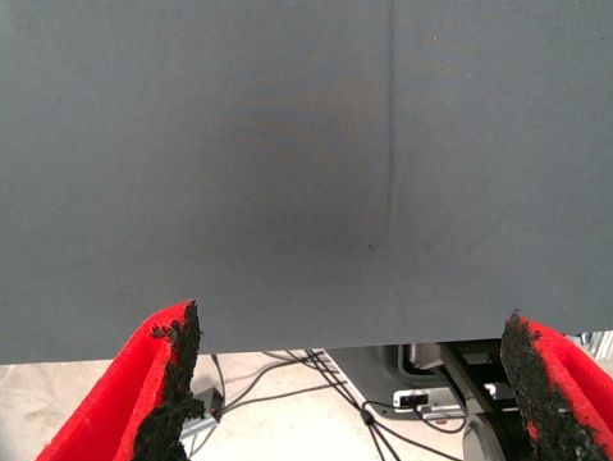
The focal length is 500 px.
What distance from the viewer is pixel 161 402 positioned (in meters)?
0.07

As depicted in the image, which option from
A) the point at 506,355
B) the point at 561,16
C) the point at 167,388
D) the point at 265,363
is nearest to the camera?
the point at 167,388

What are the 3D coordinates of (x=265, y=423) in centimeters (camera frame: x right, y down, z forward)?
(-12.3, 57.4, 151.1)

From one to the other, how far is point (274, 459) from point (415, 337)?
1.44 meters

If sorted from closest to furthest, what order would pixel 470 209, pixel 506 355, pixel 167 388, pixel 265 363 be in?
1. pixel 167 388
2. pixel 506 355
3. pixel 470 209
4. pixel 265 363

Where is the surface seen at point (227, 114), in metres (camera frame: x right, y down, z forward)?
(-0.037, -0.054, 0.230)

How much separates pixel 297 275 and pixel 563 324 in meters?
0.16

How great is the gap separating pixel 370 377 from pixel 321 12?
90.5cm

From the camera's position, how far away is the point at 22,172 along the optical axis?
0.24 metres

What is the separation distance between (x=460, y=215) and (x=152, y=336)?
0.668 ft

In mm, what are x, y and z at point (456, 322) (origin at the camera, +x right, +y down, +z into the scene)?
(85, 52, 285)

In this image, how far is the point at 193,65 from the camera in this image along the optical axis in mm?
220

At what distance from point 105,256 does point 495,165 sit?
20.3 centimetres

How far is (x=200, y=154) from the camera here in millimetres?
237

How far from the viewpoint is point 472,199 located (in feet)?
0.83

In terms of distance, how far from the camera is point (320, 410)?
149.9 cm

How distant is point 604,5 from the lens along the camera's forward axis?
216 mm

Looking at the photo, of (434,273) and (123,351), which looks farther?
(434,273)

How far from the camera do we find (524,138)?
240 mm

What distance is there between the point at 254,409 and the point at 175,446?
150.1 centimetres

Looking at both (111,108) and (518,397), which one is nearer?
(518,397)

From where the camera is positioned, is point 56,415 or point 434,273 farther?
point 56,415

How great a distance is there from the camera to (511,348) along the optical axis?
0.10 metres
